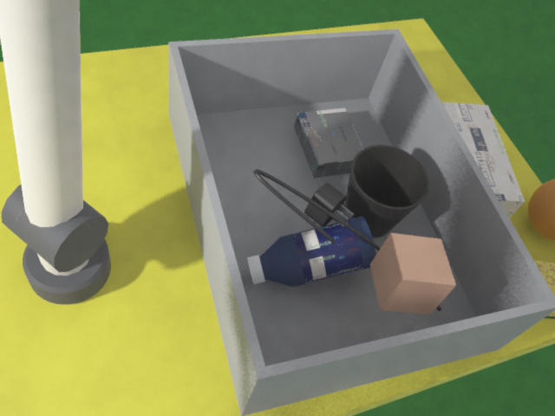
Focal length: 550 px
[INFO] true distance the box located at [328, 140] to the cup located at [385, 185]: 4 in.
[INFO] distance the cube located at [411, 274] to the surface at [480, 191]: 6 in.
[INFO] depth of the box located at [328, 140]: 28 in.
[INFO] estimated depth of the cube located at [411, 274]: 20 in.
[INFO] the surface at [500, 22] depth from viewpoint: 96 in.
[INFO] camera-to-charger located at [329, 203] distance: 23 in.
